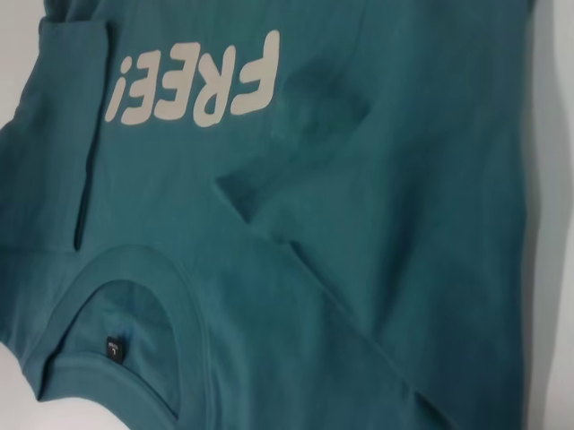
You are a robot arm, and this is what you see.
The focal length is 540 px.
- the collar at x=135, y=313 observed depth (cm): 33.9
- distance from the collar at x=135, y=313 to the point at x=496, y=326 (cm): 22.6
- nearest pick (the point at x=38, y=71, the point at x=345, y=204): point at x=345, y=204
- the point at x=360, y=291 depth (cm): 21.9
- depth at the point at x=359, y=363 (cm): 22.4
